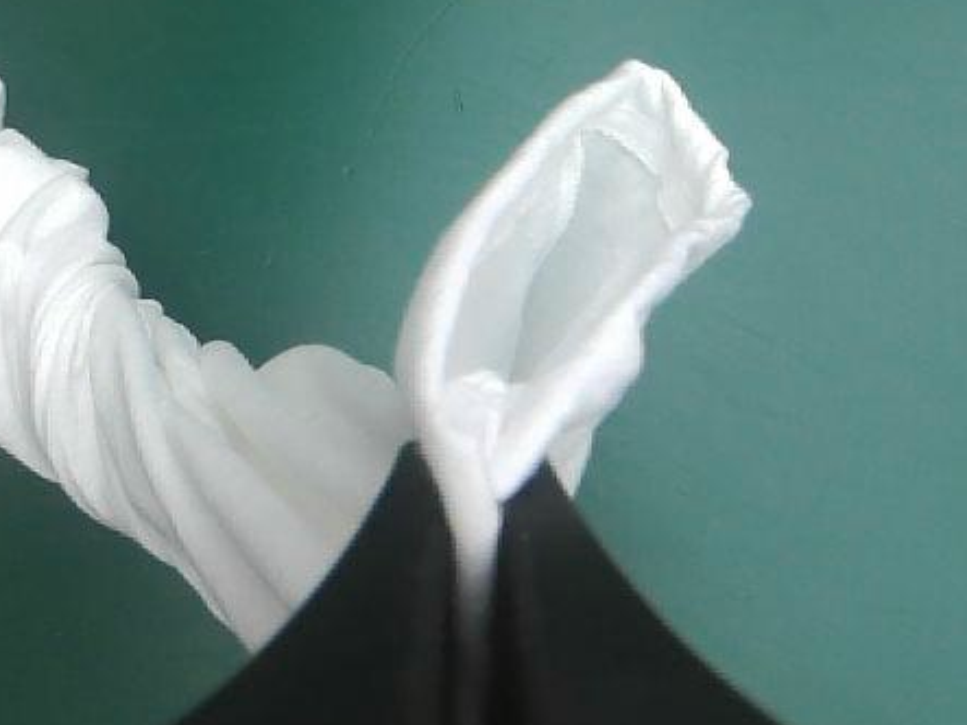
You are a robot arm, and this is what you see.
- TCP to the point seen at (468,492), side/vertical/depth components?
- left 0.1 cm, up 1.3 cm, back 1.4 cm
